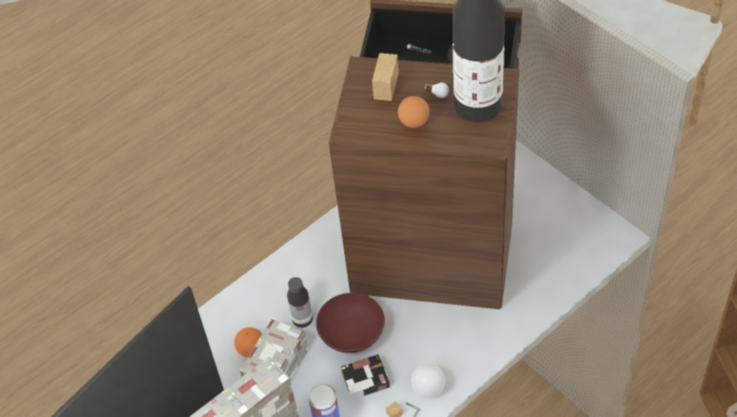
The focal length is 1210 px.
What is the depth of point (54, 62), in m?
4.369
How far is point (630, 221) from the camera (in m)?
2.629
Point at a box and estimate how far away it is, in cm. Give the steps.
Location: (385, 76)
Opposite edges: (379, 99), (391, 54)
Size in pixels = sqrt((391 - 379)^2 + (99 - 54)^2) = 47 px
Actual size: about 8.6 cm
Distance from the camera = focal length * actual size / size in pixels = 1210 * 8.6 / 47 = 221.4 cm
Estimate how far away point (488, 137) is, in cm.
217.0
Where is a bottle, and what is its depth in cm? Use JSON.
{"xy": [299, 303], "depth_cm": 245.1}
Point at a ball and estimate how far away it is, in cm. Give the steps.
Location: (414, 111)
Opposite edges: (413, 96), (413, 127)
Size in pixels = 127 - 96 = 31 px
Actual size: about 5.4 cm
Distance from the camera = focal length * actual size / size in pixels = 1210 * 5.4 / 31 = 210.8 cm
